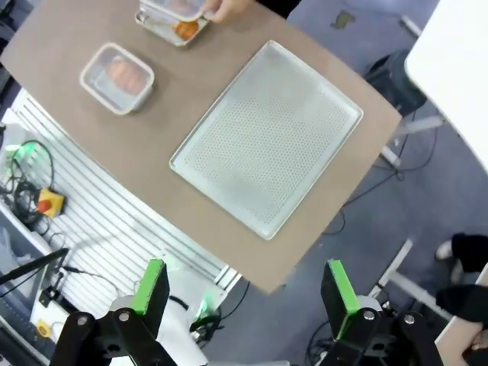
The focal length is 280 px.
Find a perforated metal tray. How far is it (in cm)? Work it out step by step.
Position in the image: (258, 150)
Endpoints: (217, 100), (318, 176)
Apparent size = √((318 − 217)² + (176 − 100)²) = 126 px
Real size ≈ 30.5 cm
Depth = focal length × real size / apparent size = 280 × 30.5 / 126 = 67.8 cm
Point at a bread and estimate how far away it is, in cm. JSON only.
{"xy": [124, 72], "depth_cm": 58.7}
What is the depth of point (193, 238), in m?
0.657
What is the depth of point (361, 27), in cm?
152.2
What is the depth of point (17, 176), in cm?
75.3
